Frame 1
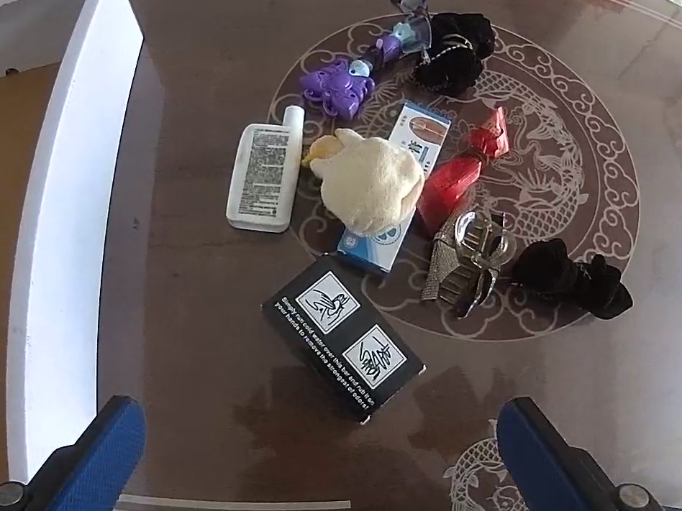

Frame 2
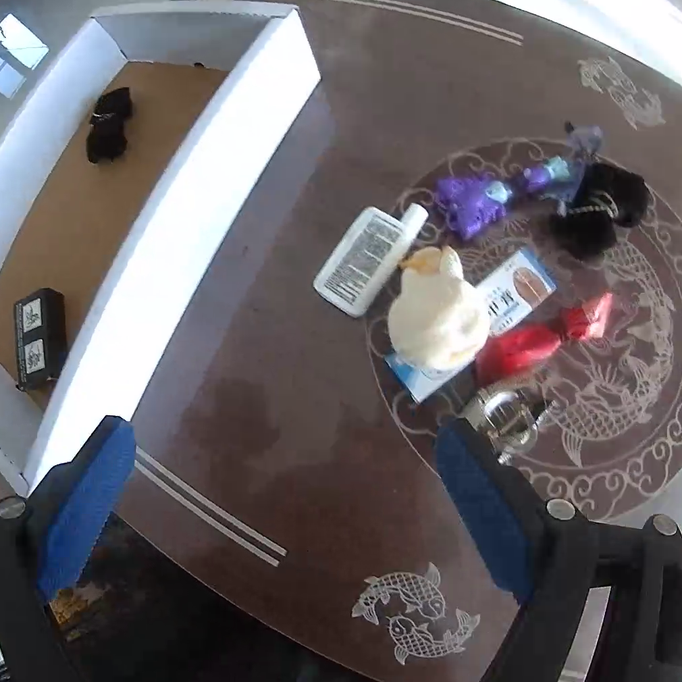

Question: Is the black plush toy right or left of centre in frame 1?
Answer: Right

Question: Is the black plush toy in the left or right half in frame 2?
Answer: Left

